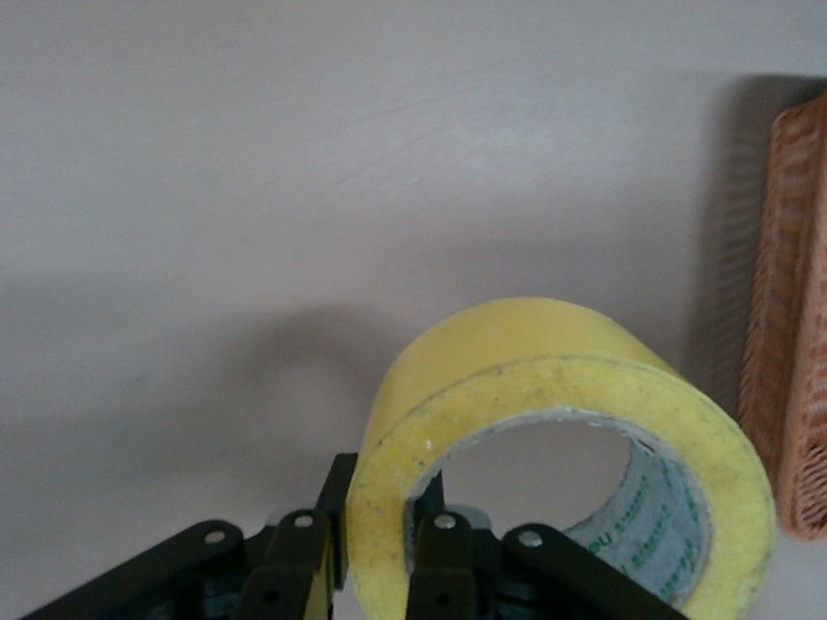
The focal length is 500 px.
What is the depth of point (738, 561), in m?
0.13
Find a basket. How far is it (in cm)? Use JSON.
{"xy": [795, 324], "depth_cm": 33.2}
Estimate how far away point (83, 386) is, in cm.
25.4
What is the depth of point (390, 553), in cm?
13.1
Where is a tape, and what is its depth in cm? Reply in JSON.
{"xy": [517, 341], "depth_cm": 12.5}
